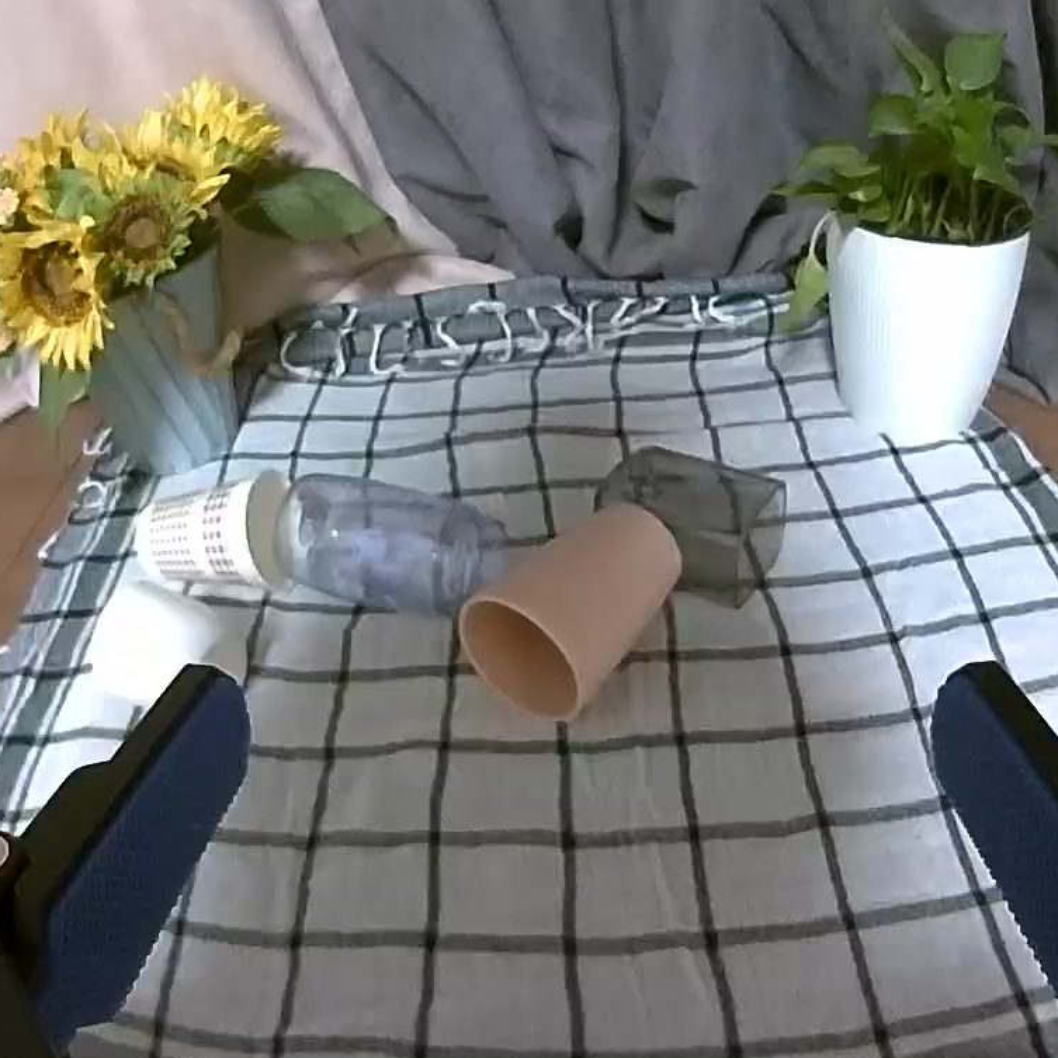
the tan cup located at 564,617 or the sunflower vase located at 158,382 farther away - the sunflower vase
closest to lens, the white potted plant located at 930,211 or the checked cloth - the checked cloth
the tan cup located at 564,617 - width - 6.7 centimeters
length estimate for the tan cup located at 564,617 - 11.9 centimeters
